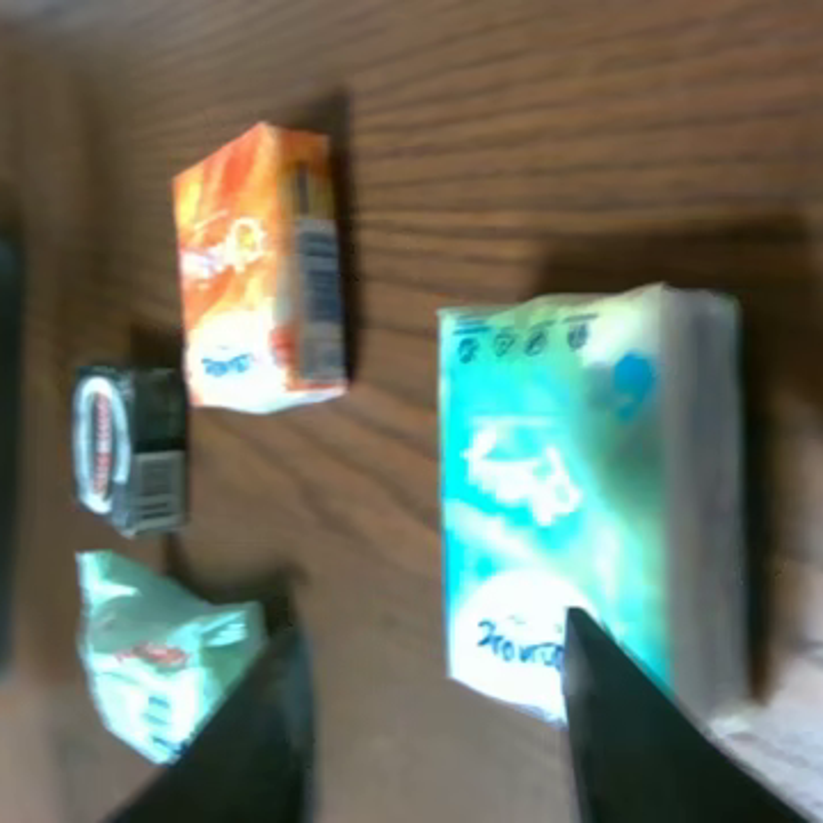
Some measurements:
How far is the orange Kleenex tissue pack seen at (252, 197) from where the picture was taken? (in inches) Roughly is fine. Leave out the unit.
8
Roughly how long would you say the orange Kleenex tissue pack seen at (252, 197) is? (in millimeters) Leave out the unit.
75
